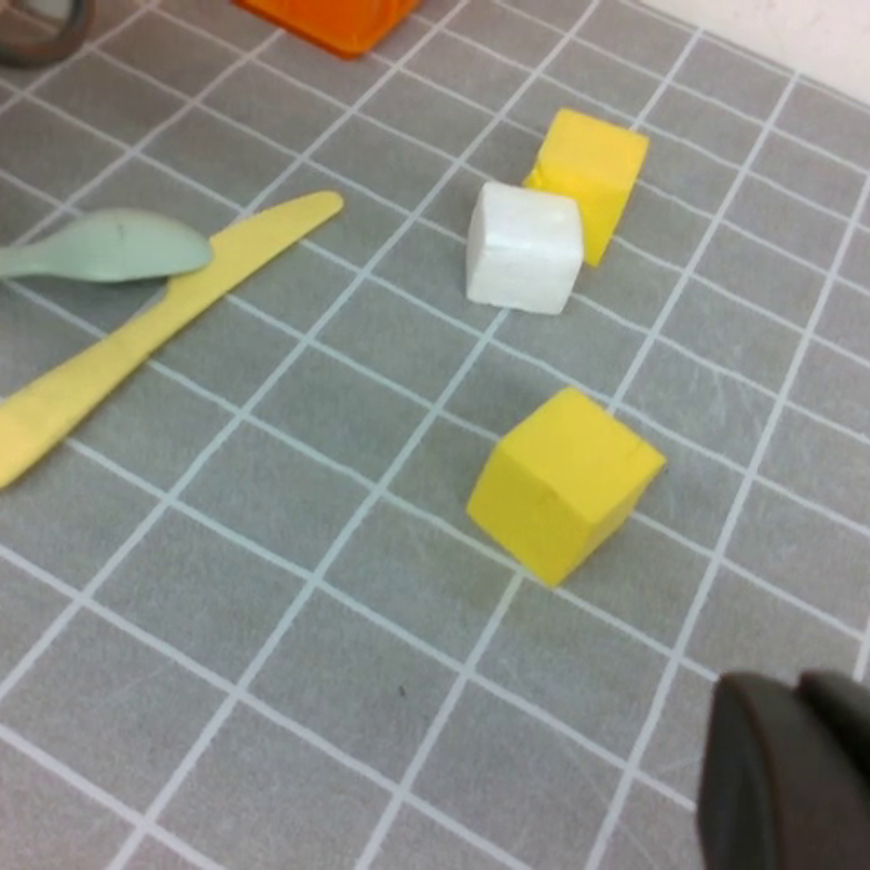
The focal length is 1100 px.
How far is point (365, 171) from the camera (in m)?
0.42
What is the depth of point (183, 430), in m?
0.33
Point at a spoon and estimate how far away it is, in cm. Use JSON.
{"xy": [111, 245], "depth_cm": 36.0}
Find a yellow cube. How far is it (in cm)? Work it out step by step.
Position in the image: (566, 475)
Endpoints: (505, 546), (615, 421)
Size in pixels = sqrt((615 - 505)^2 + (546 - 421)^2) = 167 px
Real size: about 4.8 cm
Depth = focal length * real size / size in pixels = 1100 * 4.8 / 167 = 31.6 cm
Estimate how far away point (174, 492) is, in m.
0.32
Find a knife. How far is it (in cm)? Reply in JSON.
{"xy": [11, 435], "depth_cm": 30.7}
